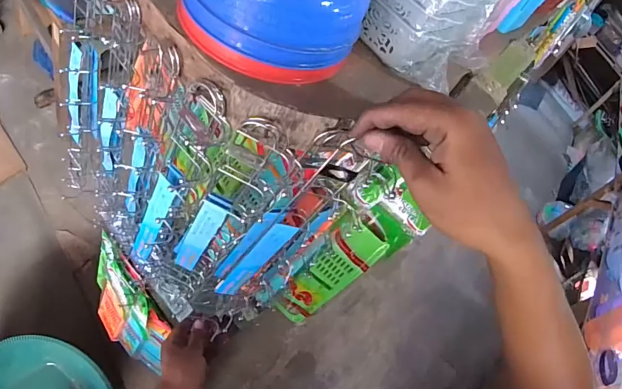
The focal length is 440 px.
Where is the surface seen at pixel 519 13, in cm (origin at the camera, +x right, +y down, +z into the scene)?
(30.2, -24.0, 51.9)

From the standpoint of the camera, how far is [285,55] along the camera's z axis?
31.0 cm

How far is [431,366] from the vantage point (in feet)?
5.520

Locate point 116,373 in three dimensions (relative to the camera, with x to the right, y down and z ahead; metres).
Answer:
(-0.686, 0.679, 1.386)

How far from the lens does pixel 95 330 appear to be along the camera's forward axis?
1.303 m

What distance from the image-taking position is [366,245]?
1.664 feet

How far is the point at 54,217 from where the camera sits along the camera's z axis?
51.36 inches

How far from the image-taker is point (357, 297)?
1.743 metres

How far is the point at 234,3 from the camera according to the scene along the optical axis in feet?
0.915

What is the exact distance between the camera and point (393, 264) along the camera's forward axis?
1889 mm

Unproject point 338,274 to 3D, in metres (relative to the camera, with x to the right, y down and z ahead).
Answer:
(0.037, 0.104, 0.565)

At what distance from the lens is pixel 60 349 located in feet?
2.875

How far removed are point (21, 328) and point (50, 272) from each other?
0.224m
